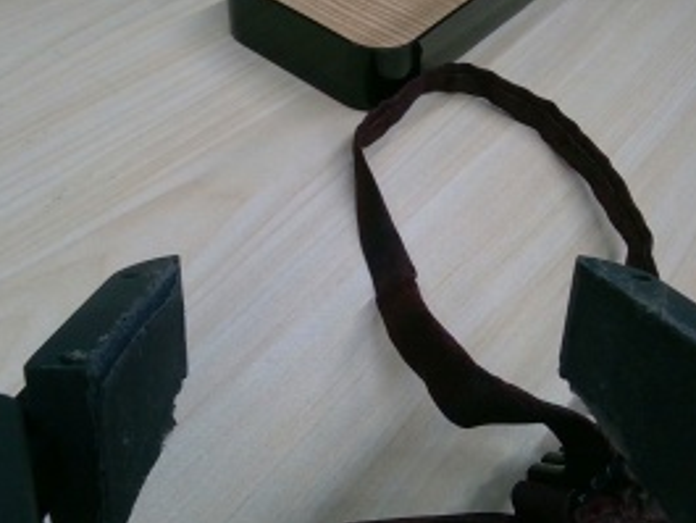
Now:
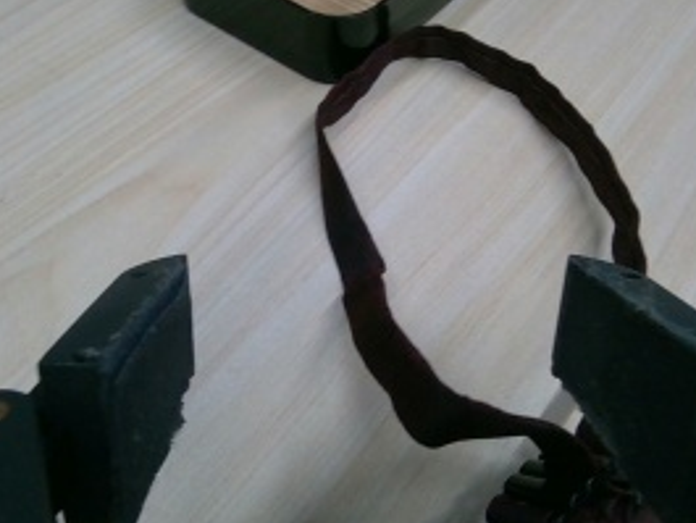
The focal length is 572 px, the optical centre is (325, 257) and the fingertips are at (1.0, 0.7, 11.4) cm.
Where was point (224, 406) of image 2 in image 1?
[263, 392]
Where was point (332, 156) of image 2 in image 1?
[369, 172]
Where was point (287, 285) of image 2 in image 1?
[323, 286]
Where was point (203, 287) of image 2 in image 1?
[245, 285]
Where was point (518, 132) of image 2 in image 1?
[538, 163]
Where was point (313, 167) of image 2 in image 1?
[349, 183]
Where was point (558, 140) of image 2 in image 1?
[575, 171]
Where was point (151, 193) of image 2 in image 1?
[198, 198]
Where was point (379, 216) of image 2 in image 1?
[409, 231]
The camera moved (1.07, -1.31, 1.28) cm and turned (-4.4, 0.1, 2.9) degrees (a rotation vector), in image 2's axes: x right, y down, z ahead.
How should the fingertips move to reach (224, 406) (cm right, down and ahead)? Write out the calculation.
In image 1: (263, 392)
Lens distortion: small
With the camera's turn undone = (263, 392) rotated by (4.4, -0.1, -2.9) degrees = (269, 349)
Shift in y = 349 − 406 = -57 px
Pixels from centre = 349 − 257 = 92 px
Depth = (focal length × move down − pixels from centre × move ahead) ÷ shift = (572 × (-1.31) − 92 × 1.28) ÷ (-57) = (-749.32 − 117.76) ÷ (-57) = -867.08 ÷ (-57) = 15.2 cm
Right of the camera = (x − centre x) × depth ÷ focal length = (224 − 325) × 15.2 ÷ 572 = -2.7 cm
Down from the camera = (y − centre y) × depth ÷ focal length = (406 − 257) × 15.2 ÷ 572 = 4.0 cm
From the fingertips = (right, down, depth) − fingertips = (-2.7, 4.0, 15.2) − (1.0, 0.7, 11.4) = (-3.7, 3.3, 3.8) cm
Between the fingers? no
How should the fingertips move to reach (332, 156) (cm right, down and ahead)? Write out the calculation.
In image 1: (369, 172)
Lens distortion: small
With the camera's turn undone = (369, 172) rotated by (4.4, -0.1, -2.9) degrees = (363, 124)
Shift in y = 124 − 156 = -32 px
Pixels from centre = 124 − 257 = -133 px
Depth = (focal length × move down − pixels from centre × move ahead) ÷ shift = (572 × (-1.31) − (-133) × 1.28) ÷ (-32) = (-749.32 − (-170.24)) ÷ (-32) = -579.08 ÷ (-32) = 18.1 cm
Right of the camera = (x − centre x) × depth ÷ focal length = (332 − 325) × 18.1 ÷ 572 = 0.2 cm
Down from the camera = (y − centre y) × depth ÷ focal length = (156 − 257) × 18.1 ÷ 572 = -3.2 cm
From the fingertips = (right, down, depth) − fingertips = (0.2, -3.2, 18.1) − (1.0, 0.7, 11.4) = (-0.8, -3.9, 6.7) cm
Between the fingers? no
